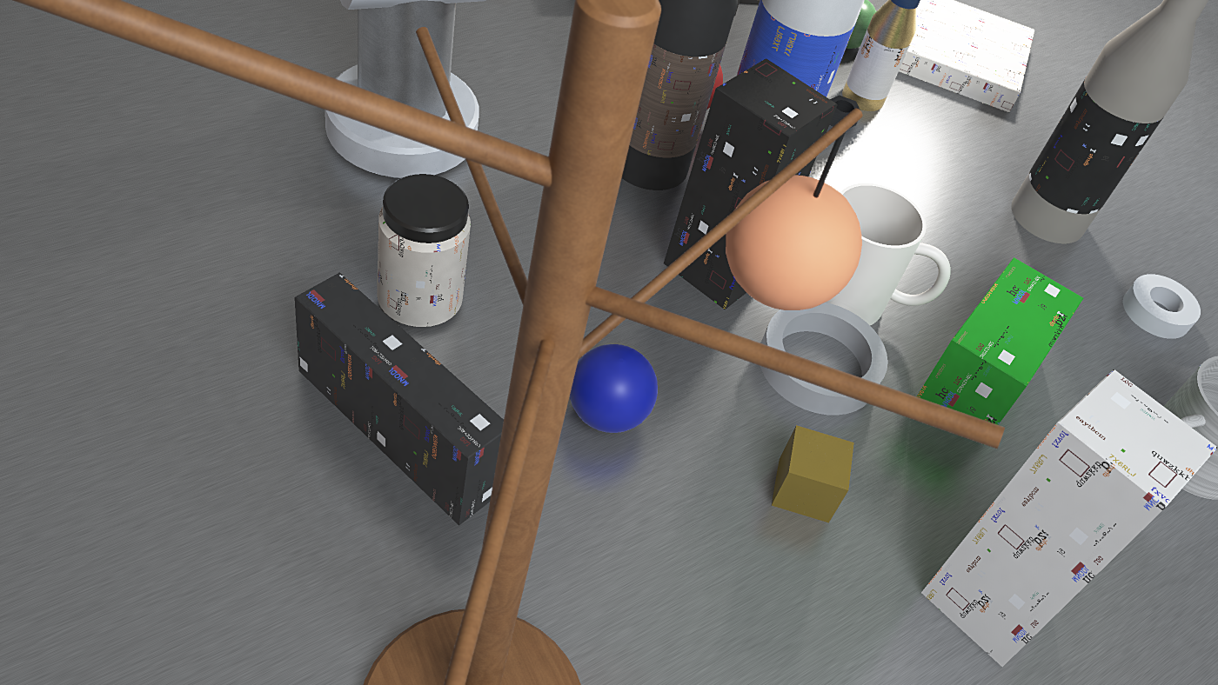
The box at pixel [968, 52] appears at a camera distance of 124 cm.
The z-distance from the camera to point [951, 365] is 88 cm.
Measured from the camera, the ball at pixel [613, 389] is 80 cm away.
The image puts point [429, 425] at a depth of 73 cm.
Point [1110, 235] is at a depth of 112 cm.
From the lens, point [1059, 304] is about 92 cm away.
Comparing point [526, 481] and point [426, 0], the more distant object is point [426, 0].
